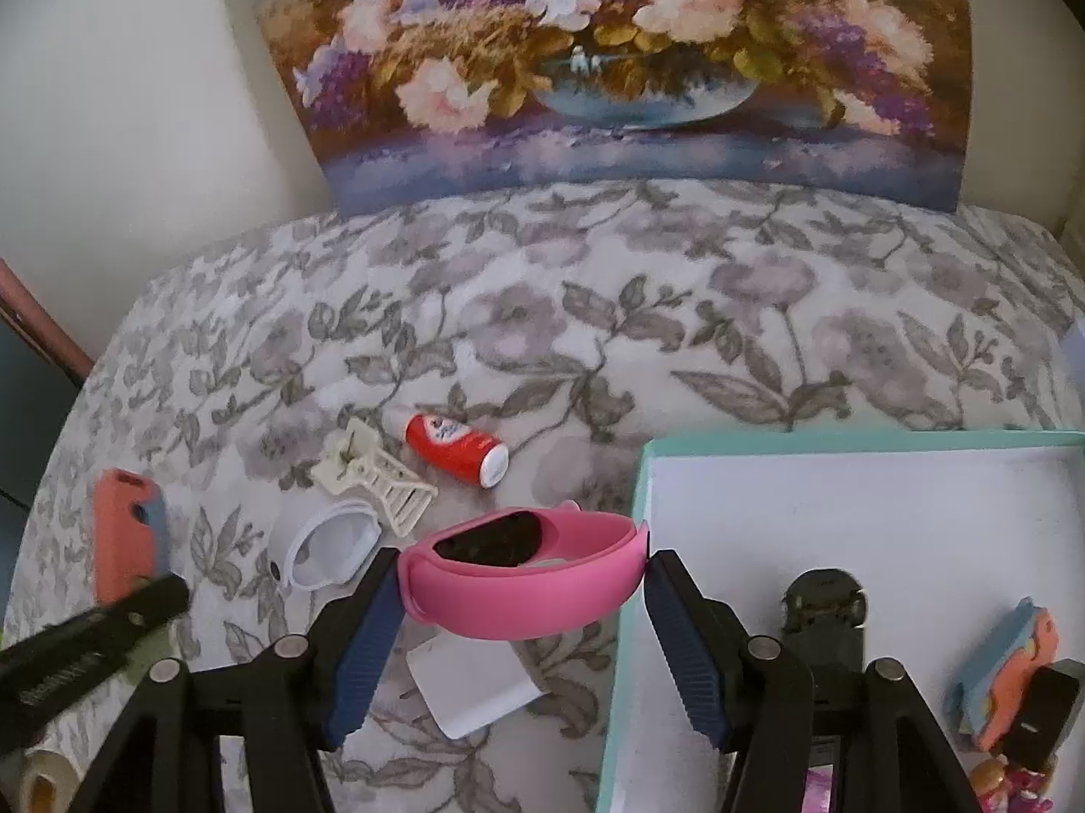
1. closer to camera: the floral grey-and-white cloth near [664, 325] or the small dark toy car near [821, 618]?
The small dark toy car is the nearer one.
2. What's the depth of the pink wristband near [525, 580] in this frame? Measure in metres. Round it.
I'd estimate 0.09 metres.
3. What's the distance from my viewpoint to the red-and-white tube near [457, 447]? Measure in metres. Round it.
Depth: 0.22 metres.
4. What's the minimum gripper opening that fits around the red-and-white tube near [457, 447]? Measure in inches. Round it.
Looks like 1 inch.
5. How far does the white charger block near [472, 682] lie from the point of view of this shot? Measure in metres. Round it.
Looks like 0.16 metres.
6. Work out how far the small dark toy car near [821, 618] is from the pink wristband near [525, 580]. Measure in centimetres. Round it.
Best guess: 12 centimetres.
